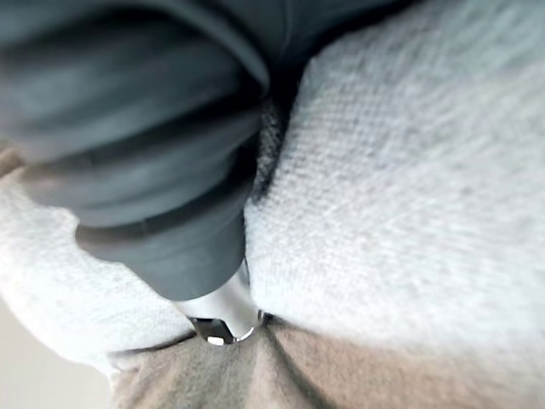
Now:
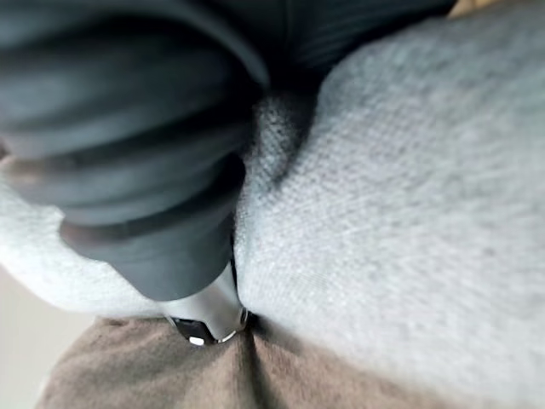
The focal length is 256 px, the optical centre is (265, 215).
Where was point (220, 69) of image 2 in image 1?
on the gripper
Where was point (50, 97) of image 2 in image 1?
on the gripper
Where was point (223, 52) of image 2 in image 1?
on the gripper
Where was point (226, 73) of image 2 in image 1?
on the gripper
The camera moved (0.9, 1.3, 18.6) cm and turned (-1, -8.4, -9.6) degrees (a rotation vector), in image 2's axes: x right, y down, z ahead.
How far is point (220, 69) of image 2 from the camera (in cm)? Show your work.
Same point in image 1: it moves with the camera, so can't triangulate
Depth by eye ≈ 5.2 cm
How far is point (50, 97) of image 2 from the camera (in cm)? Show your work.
Same point in image 1: it moves with the camera, so can't triangulate
Depth by eye ≈ 4.2 cm
